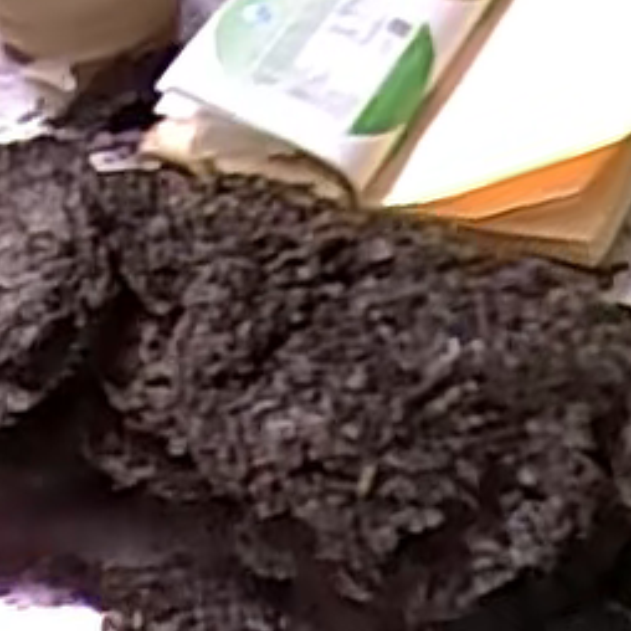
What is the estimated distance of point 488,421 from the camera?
762 millimetres

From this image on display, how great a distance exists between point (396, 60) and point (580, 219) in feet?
0.616

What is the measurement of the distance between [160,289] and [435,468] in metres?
0.214

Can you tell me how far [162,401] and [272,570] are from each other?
0.109 meters

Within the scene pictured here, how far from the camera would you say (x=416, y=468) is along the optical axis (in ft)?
2.485

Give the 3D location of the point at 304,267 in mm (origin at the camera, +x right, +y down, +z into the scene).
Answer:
(-6, -27, 870)

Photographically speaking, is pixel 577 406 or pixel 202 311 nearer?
pixel 577 406

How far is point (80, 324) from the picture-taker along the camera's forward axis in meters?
0.877

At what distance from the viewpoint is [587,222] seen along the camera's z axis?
0.968 metres

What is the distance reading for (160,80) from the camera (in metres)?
1.045

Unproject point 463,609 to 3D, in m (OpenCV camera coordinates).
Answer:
(0.069, 0.137, 0.745)

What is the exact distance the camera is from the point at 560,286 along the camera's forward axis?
2.662 ft

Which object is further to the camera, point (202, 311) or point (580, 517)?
point (202, 311)

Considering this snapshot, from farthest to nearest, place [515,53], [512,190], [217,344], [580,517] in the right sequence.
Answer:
1. [515,53]
2. [512,190]
3. [217,344]
4. [580,517]

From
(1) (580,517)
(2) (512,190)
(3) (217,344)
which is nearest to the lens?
(1) (580,517)

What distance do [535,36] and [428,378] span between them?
43.5 cm

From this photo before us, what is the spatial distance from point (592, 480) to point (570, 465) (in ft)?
0.042

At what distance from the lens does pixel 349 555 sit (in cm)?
75.6

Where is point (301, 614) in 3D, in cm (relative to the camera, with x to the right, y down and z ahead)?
(-0.7, 15.8, 84.8)

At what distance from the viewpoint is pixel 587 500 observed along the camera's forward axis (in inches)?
29.54

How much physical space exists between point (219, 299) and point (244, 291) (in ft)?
0.046

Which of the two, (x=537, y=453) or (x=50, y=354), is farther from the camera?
(x=50, y=354)

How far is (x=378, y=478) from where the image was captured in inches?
29.93
